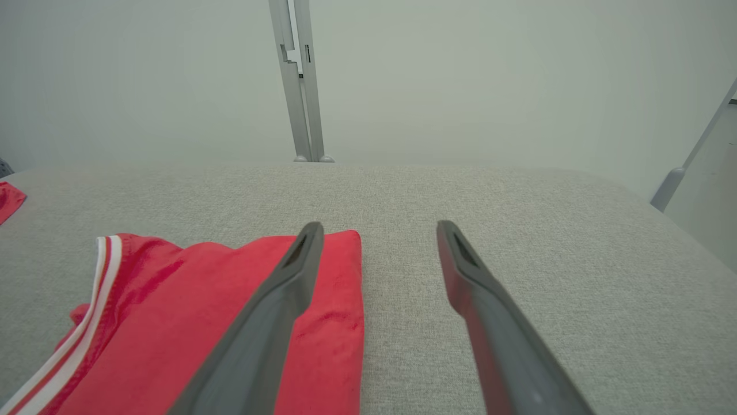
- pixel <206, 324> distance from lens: 7.1 in.
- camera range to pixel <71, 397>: 5.8 in.
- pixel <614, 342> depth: 8.0 in.
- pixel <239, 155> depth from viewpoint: 30.5 in.
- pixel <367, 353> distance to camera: 7.7 in.
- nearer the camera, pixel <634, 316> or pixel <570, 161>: Pixel <634, 316>.
